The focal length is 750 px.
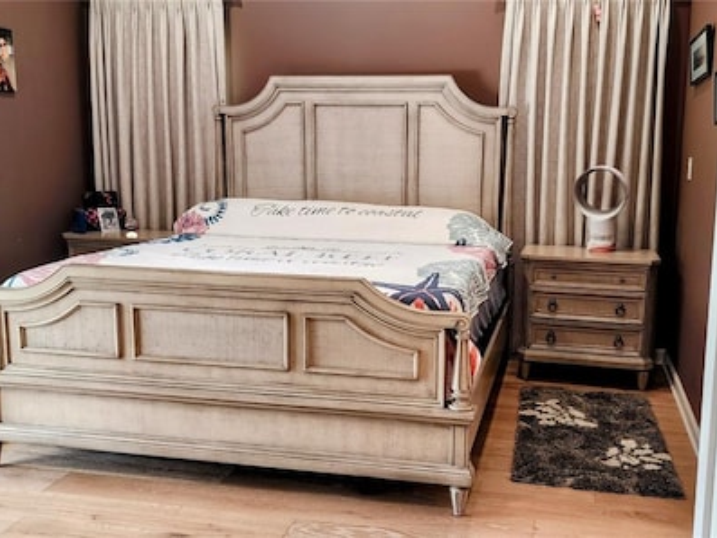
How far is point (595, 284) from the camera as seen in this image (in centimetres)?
366

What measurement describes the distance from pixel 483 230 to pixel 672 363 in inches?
47.8

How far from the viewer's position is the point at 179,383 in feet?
8.61

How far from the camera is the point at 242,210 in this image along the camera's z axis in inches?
161

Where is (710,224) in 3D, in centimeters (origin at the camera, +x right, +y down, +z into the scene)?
(138, -17, 287)

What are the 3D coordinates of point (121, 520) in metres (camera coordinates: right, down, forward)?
(-0.75, 0.81, 2.44)

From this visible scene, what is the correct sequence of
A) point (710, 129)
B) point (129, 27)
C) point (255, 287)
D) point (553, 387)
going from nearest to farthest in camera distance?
point (255, 287), point (710, 129), point (553, 387), point (129, 27)

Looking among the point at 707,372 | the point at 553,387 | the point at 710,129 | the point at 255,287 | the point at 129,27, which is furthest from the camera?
the point at 129,27

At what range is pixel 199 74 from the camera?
14.9 feet

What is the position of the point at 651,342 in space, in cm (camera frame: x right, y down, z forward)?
(145, 36, 364)

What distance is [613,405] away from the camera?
3440 millimetres

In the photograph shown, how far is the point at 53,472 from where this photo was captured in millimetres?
2815

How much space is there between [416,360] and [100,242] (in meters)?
2.66

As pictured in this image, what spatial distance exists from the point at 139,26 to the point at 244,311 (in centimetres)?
276

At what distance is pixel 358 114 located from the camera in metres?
4.27

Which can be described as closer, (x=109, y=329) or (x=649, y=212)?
(x=109, y=329)

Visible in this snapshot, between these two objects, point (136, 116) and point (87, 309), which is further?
point (136, 116)

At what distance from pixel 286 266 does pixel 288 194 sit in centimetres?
155

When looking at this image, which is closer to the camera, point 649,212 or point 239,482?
point 239,482

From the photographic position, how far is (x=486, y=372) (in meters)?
3.05

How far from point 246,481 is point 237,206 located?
5.91ft

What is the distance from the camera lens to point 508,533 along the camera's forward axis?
2.31m

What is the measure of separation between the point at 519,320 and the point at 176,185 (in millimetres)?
2249
